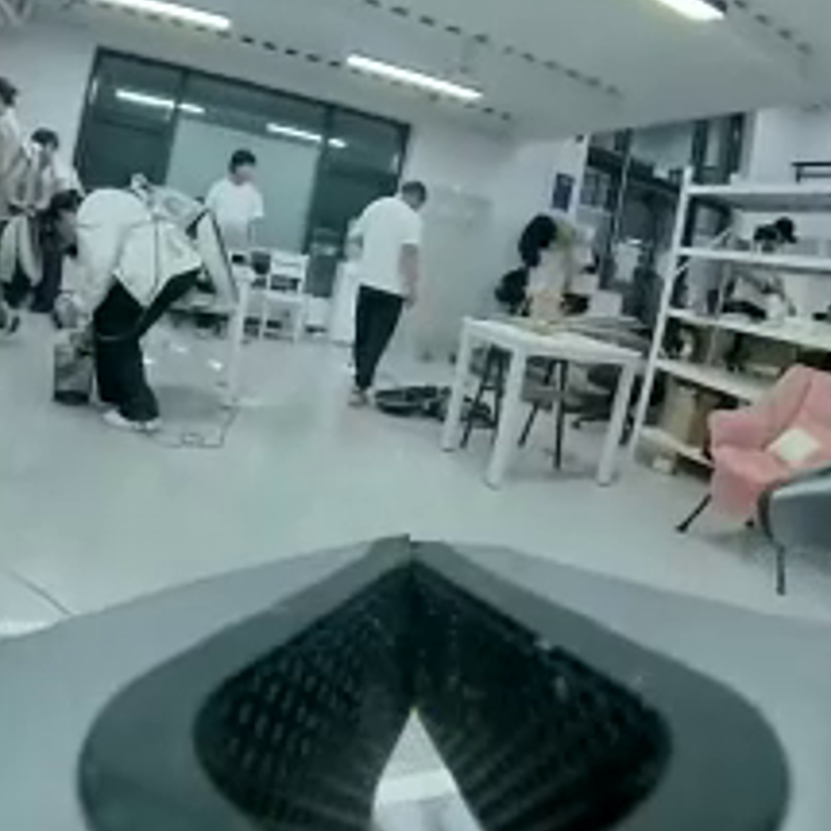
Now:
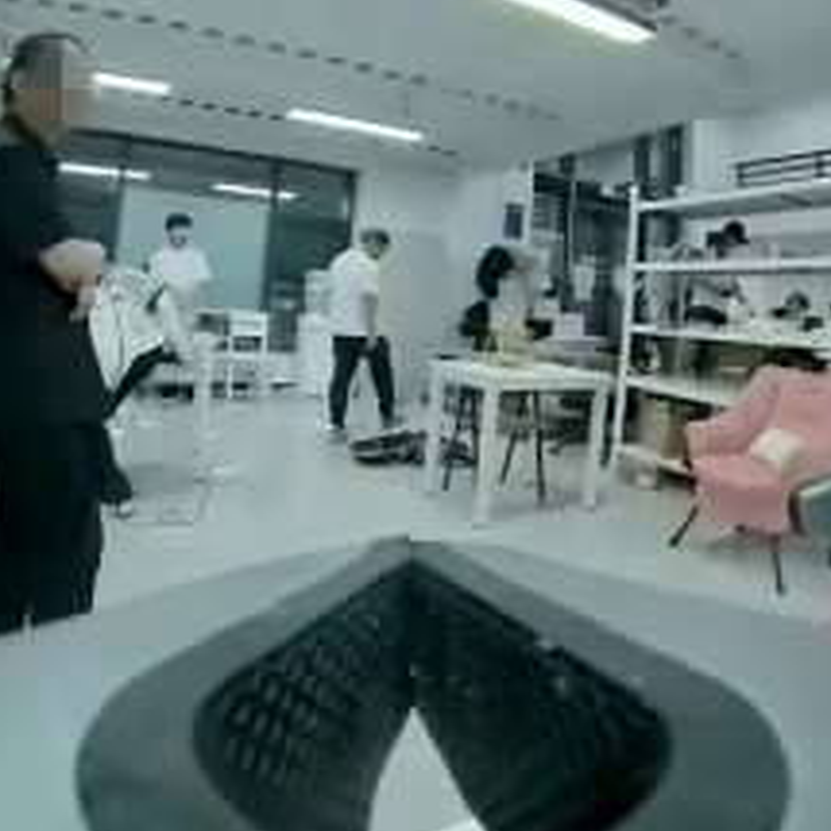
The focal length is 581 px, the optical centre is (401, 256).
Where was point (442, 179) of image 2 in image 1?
[495, 142]
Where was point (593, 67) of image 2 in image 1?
[658, 43]
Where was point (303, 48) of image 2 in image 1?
out of view
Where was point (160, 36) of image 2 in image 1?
out of view
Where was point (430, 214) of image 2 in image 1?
[479, 176]
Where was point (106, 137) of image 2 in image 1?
[162, 67]
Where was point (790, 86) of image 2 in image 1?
out of view
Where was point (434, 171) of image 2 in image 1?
[488, 133]
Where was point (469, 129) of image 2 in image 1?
[526, 93]
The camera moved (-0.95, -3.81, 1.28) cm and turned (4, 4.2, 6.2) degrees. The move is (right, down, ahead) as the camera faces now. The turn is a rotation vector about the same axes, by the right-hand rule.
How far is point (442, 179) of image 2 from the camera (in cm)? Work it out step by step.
Match in image 1: (495, 142)
Lens distortion: small
Corrected for the turn = (495, 142) rotated by (-4, -4.2, -6.2) degrees = (441, 177)
Disparity in y = 177 - 179 = -2 px, too small to triangulate
Depth ≈ 600.9 cm
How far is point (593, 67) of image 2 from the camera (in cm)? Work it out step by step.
Match in image 1: (658, 43)
Lens distortion: too large to triangulate
Depth ≈ 400.7 cm
